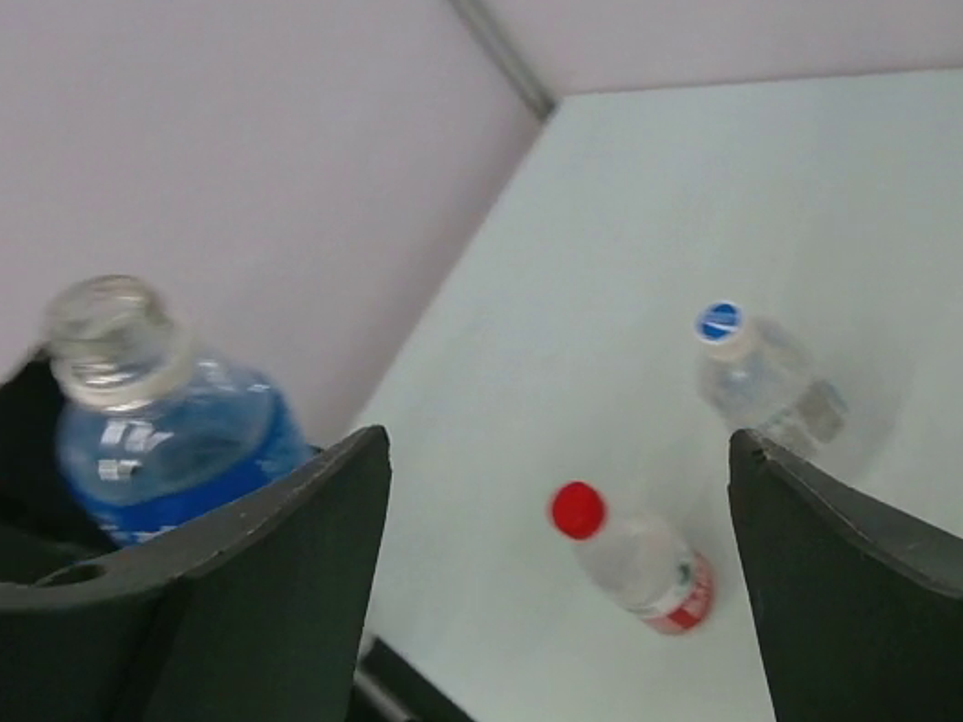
- breadth of the red cap (mm): 32
- the red-labelled bottle at 634,556 width, estimated (mm): 60
- depth to the blue-labelled bottle at 174,429 (mm): 190
